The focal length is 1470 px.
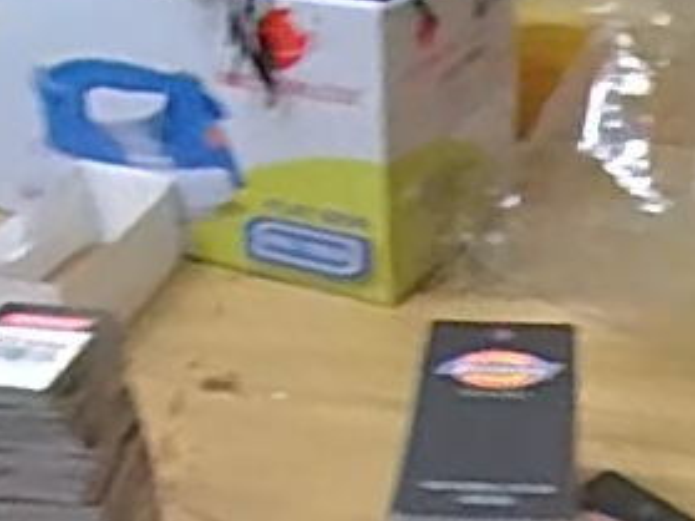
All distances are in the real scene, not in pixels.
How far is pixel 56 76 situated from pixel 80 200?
0.195 ft

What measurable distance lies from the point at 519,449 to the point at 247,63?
9.39 inches

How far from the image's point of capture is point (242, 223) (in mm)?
655

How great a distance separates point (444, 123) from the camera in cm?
64.7

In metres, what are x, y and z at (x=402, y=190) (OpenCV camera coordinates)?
(0.023, -0.030, 0.627)

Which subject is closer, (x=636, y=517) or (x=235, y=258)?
(x=636, y=517)

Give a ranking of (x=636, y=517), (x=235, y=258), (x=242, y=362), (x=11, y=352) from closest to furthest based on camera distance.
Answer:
1. (x=11, y=352)
2. (x=636, y=517)
3. (x=242, y=362)
4. (x=235, y=258)

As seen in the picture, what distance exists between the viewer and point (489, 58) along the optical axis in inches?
26.33

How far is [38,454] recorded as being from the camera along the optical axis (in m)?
0.421

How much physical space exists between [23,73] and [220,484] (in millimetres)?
256

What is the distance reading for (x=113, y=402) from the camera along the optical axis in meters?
0.454

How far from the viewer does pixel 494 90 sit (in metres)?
0.674

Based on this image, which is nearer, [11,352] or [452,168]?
[11,352]

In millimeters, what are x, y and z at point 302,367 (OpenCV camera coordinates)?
(-18, 44, 600)

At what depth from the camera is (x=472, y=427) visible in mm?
443

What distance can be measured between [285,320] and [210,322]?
32 mm

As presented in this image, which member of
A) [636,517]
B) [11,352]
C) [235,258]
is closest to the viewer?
[11,352]

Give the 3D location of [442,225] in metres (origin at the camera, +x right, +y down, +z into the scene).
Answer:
(0.042, -0.015, 0.650)

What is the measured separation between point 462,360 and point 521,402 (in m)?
0.026

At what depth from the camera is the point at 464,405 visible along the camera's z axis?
0.451 m

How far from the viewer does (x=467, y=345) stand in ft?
1.588

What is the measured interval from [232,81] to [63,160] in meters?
0.124

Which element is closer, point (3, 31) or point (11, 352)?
point (11, 352)
